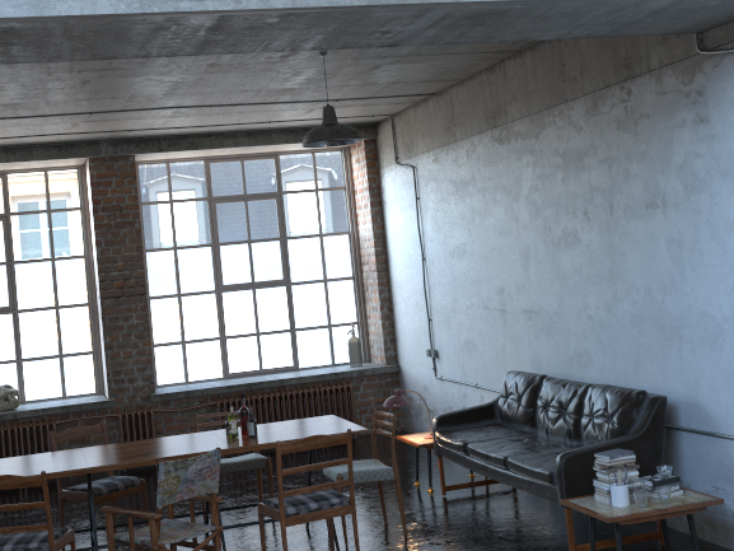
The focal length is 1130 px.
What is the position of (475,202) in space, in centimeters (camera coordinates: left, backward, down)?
(-109, -1138, -73)

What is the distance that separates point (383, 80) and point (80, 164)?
4.79m

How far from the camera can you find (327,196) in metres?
14.9

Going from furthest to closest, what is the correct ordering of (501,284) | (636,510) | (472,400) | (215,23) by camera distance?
(472,400), (501,284), (636,510), (215,23)

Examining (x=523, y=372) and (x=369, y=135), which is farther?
(x=369, y=135)

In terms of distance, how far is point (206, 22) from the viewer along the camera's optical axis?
18.4ft

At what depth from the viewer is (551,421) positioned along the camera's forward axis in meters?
9.21

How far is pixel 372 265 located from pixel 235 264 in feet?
5.79

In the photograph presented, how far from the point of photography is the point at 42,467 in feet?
26.9

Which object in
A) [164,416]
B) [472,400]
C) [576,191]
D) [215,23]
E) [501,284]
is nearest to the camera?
[215,23]

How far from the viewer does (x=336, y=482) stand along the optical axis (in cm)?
799

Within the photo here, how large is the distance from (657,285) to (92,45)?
4481 millimetres

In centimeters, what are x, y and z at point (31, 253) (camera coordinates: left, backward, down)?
(416, -1386, -27)

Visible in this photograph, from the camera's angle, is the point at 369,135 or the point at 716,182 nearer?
the point at 716,182

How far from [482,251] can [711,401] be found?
12.8 feet

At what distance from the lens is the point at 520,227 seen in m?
10.4

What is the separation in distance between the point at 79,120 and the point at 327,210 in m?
4.27

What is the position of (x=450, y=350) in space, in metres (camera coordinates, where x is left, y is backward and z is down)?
(-0.92, -12.48, 0.82)

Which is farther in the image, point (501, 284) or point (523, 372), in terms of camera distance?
point (501, 284)

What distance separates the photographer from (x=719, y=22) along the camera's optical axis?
705cm

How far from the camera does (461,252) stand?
468 inches

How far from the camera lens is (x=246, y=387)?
45.0ft

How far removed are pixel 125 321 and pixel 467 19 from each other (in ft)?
27.0
